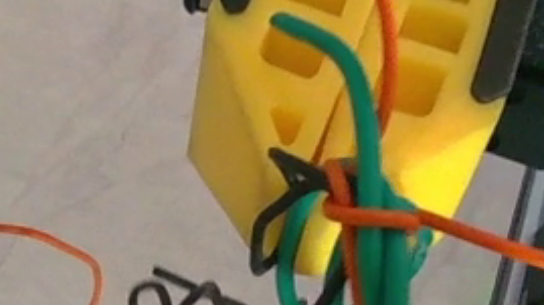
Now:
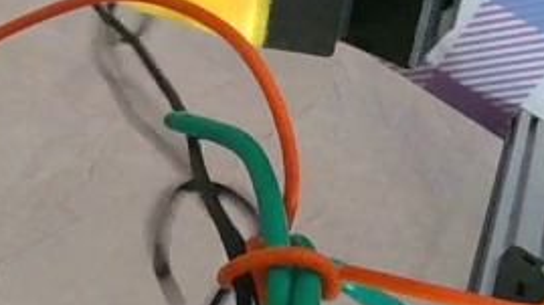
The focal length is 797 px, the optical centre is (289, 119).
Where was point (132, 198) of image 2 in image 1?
[164, 165]
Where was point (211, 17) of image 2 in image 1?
moved
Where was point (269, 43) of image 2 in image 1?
moved
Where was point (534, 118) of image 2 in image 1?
out of view
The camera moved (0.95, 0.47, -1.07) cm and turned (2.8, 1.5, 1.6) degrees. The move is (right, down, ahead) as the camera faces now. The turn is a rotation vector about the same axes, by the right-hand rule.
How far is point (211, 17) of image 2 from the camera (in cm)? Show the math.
Match in image 1: it moved, so can't triangulate
Estimated depth ~ 16.5 cm
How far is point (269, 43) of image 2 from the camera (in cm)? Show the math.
Match in image 1: it moved, so can't triangulate
Estimated depth ~ 18.0 cm
